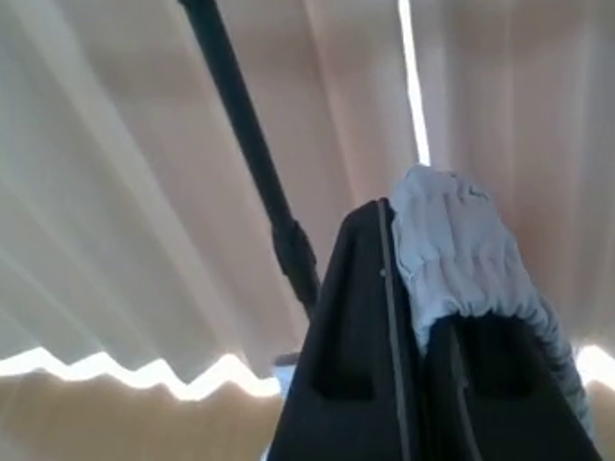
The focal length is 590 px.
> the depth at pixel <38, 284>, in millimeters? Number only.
1201
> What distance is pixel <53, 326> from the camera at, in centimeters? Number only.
134
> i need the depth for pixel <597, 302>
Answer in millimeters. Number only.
992
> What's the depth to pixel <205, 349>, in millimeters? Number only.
1334
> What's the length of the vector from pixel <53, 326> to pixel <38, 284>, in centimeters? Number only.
18
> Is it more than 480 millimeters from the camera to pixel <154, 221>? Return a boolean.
true
